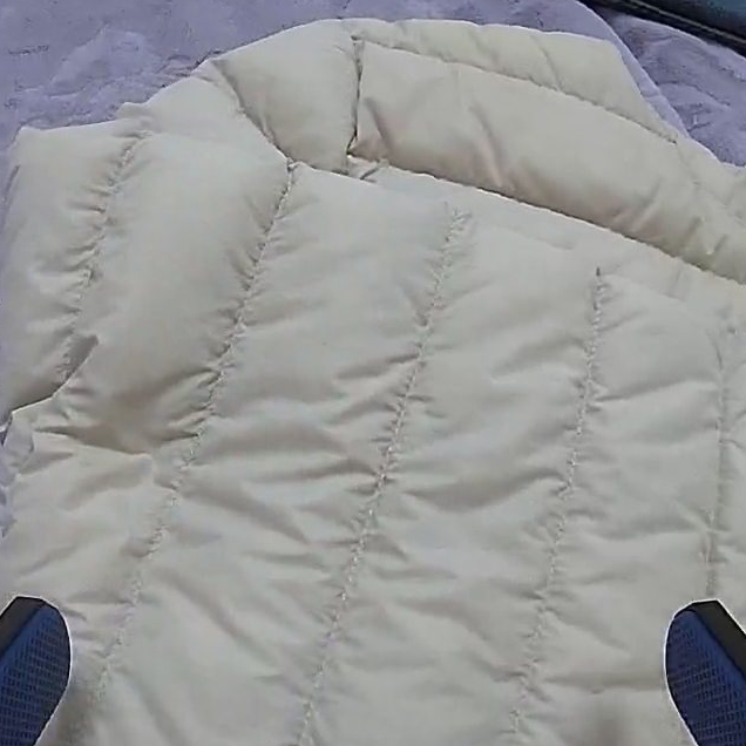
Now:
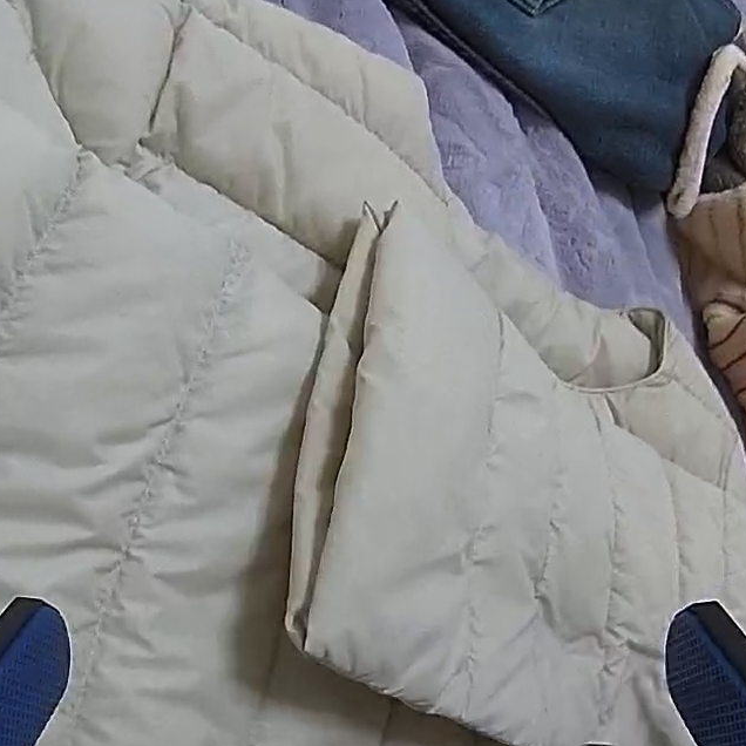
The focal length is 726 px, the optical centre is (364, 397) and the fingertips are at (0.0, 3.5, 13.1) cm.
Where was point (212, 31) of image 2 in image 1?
[388, 53]
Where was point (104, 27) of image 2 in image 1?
[290, 73]
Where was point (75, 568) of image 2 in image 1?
[329, 490]
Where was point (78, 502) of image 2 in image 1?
[326, 431]
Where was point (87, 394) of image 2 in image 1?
[323, 339]
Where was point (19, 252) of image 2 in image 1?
[249, 243]
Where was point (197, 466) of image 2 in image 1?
[443, 392]
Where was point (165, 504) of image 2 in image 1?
[417, 430]
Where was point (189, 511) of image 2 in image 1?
[440, 433]
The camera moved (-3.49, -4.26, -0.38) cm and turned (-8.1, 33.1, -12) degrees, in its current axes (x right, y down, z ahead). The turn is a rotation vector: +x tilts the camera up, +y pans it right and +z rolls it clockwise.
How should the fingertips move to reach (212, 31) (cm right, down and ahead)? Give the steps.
Match in image 1: (388, 53)
Lens distortion: noticeable, but triangulation still works here
With the camera's turn undone = (388, 53) rotated by (8.1, -33.1, 12) degrees = (18, -179)
Disparity in y = -179 - 31 = -210 px
Pixels from centre = -179 - 397 = -576 px
Depth = (focal length * move down - pixels from centre * move ahead) / disparity = (726 * (-4.26) - (-576) * (-0.38)) / (-210) = (-3092.76 - 218.88) / (-210) = -3311.64 / (-210) = 15.8 cm
Right of the camera: about -3.7 cm
Down from the camera: about -8.9 cm
Offset = (right, down, depth) - fingertips = (-3.7, -8.9, 15.8) - (0.0, 3.5, 13.1) = (-3.7, -12.4, 2.7) cm
Is that point where the fingertips would close? no
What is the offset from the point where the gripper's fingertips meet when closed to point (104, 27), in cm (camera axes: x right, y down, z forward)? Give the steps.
Match in image 1: (290, 73)
Lens distortion: too large to triangulate
Depth: about 14.5 cm
Right of the camera: about -6.0 cm
Down from the camera: about -8.6 cm
Offset = (right, down, depth) - fingertips = (-6.0, -8.6, 14.5) - (0.0, 3.5, 13.1) = (-6.0, -12.1, 1.4) cm
Is that point where the fingertips would close? no
